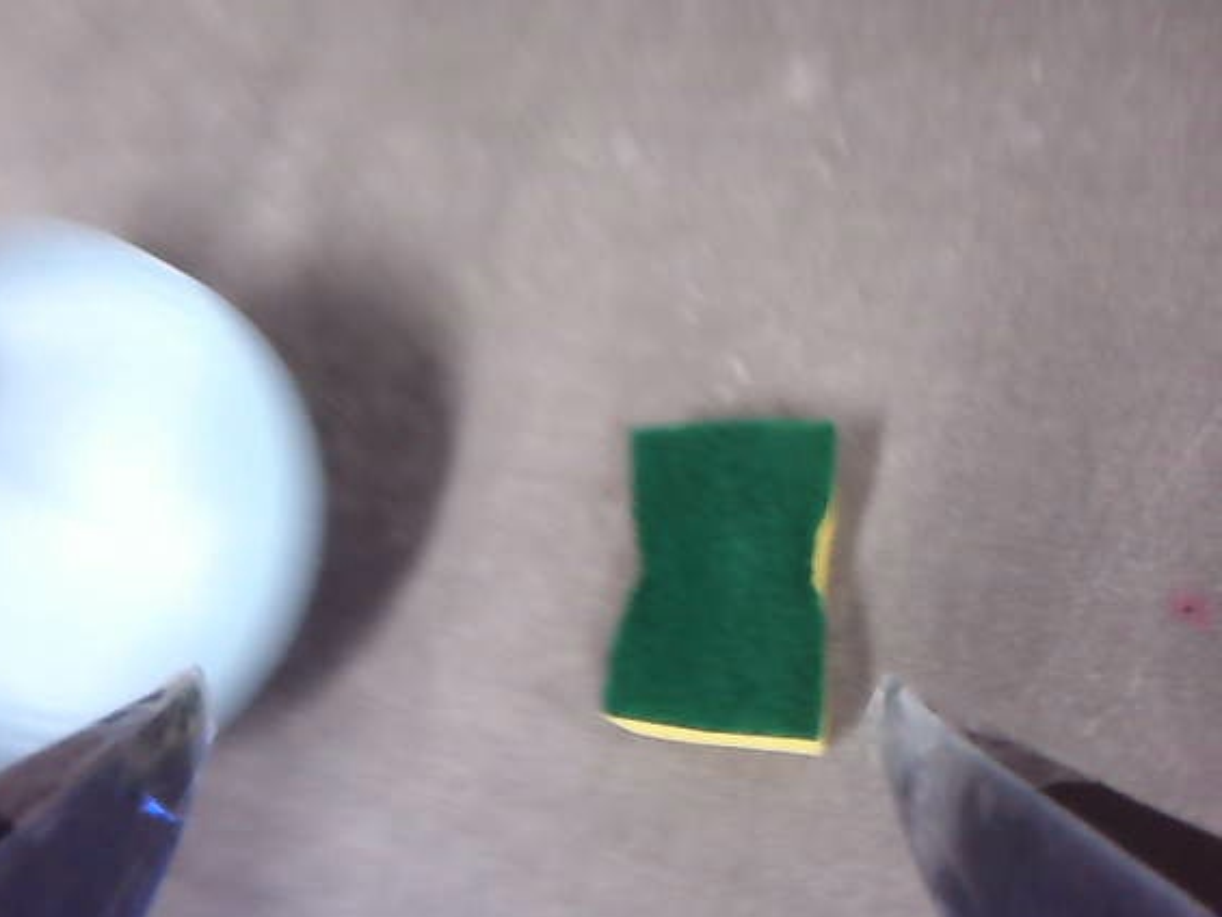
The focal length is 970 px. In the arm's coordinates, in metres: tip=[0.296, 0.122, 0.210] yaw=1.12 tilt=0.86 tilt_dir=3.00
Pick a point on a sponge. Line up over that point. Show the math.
Sponge: at (725, 580)
Spot straight below the gripper: (744, 856)
Gap right in the image ≈ 0.005 m
Gap up in the image ≈ 0.075 m
Image right, in the arm's axes = (cos(yaw), sin(yaw)) = (cos(1.12), sin(1.12)) = (0.436, 0.900)
Image up, in the arm's axes = (-sin(yaw), cos(yaw)) = (-0.900, 0.436)
Move = gap right * image right + gap up * image up = 0.005 * (0.436, 0.900) + 0.075 * (-0.900, 0.436) = (-0.065, 0.037) m
Goal = tip + move = (0.296, 0.122) + (-0.065, 0.037) = (0.231, 0.159) m
Distance to move = sqrt((-0.065)^2 + 0.037^2) = 0.075 m
Lined up already (within 0.02 m)? 0.075 >= 0.02, so no
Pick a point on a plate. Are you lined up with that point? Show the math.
Plate: at (57, 487)
Spot straight below the gripper: (744, 856)
Gap right in the image ≈ -0.263 m
Gap up in the image ≈ 0.144 m
Image right, in the arm's axes = (cos(yaw), sin(yaw)) = (cos(1.12), sin(1.12)) = (0.436, 0.900)
Image up, in the arm's axes = (-sin(yaw), cos(yaw)) = (-0.900, 0.436)
Move = gap right * image right + gap up * image up = -0.263 * (0.436, 0.900) + 0.144 * (-0.900, 0.436) = (-0.244, -0.174) m
Goal = tip + move = (0.296, 0.122) + (-0.244, -0.174) = (0.052, -0.052) m
Distance to move = sqrt((-0.244)^2 + (-0.174)^2) = 0.300 m
Lined up (within 0.02 m)? 0.300 >= 0.02, so no
